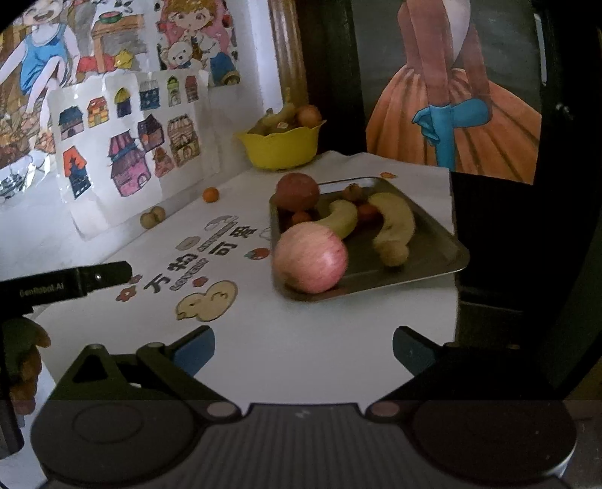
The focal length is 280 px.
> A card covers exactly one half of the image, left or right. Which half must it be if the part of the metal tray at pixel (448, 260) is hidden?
right
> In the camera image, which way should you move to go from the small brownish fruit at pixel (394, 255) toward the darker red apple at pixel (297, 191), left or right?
left
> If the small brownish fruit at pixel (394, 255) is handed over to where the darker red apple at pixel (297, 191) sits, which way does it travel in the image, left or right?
left
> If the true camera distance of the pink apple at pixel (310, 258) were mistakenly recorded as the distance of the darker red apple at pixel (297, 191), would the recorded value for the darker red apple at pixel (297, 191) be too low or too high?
too low
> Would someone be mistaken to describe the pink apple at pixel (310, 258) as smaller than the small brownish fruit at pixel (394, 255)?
yes
